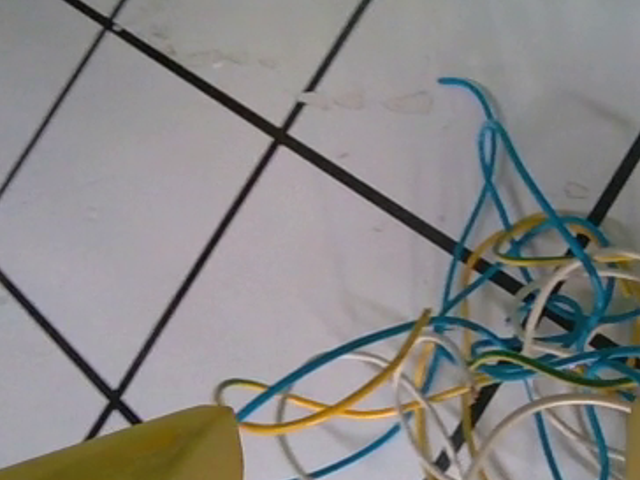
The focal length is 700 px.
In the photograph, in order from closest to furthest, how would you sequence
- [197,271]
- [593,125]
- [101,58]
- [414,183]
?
[593,125], [414,183], [197,271], [101,58]

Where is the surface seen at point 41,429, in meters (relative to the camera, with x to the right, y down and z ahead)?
(-0.091, 0.063, 0.250)

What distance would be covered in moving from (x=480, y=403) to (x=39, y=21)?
0.24 metres

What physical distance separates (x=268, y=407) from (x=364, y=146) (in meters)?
0.08

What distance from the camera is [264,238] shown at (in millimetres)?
221

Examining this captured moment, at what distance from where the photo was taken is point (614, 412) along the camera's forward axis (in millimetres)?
162

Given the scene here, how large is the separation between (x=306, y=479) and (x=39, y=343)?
0.12 m

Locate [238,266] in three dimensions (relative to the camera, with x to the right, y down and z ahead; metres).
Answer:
(-0.025, 0.008, 0.224)

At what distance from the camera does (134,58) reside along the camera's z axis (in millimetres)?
266

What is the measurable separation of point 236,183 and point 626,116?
0.12 metres

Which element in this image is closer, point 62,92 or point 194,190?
point 194,190

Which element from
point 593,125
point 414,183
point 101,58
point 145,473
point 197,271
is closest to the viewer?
point 145,473

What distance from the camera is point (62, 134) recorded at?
276 millimetres

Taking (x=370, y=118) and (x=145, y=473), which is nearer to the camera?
(x=145, y=473)

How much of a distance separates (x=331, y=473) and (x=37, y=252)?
5.56 inches

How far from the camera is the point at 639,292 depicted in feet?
0.53

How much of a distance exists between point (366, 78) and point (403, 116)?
0.02 metres

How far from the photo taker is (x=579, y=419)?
0.543 ft

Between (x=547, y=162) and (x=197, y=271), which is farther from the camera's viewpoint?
(x=197, y=271)

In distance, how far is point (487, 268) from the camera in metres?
0.18

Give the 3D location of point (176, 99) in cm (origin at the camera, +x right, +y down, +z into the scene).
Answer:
(-5.0, -5.0, 25.1)

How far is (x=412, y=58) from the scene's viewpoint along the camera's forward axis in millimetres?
208

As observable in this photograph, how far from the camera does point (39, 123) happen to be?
0.930 feet
